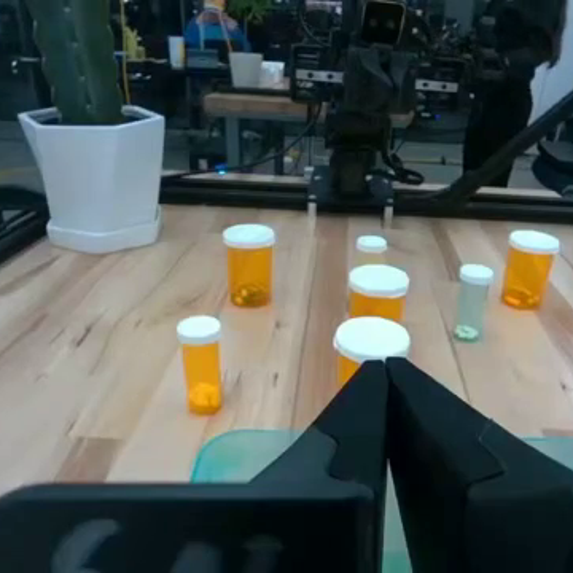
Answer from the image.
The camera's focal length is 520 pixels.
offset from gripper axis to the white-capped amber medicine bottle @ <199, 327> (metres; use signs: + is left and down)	[0.095, 0.075]
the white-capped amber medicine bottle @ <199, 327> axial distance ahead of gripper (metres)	0.199
